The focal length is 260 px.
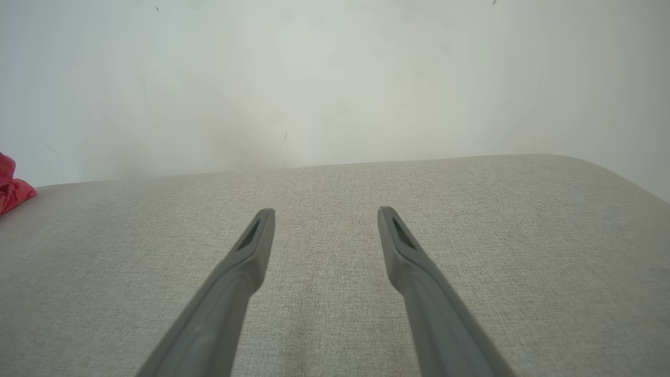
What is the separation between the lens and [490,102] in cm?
49.2

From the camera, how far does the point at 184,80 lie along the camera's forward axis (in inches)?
19.48

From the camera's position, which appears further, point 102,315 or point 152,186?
point 152,186

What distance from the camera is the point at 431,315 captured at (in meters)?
0.066

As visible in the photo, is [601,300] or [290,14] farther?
[290,14]

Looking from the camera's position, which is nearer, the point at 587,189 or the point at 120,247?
the point at 120,247

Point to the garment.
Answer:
(10, 184)

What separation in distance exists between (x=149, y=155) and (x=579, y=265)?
749mm

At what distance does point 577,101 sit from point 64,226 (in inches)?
33.24

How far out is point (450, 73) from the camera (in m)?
0.470

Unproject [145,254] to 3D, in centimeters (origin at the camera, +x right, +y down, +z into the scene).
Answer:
(-17.7, 4.2, 23.4)

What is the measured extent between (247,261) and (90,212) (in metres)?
0.358

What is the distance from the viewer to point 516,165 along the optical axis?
34.9 centimetres

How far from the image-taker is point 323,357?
0.151 meters

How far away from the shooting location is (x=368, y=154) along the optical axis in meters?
0.557

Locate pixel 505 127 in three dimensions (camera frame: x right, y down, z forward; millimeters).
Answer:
(345, -166, 515)

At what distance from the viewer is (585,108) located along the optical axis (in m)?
0.488

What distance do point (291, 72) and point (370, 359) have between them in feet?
1.611
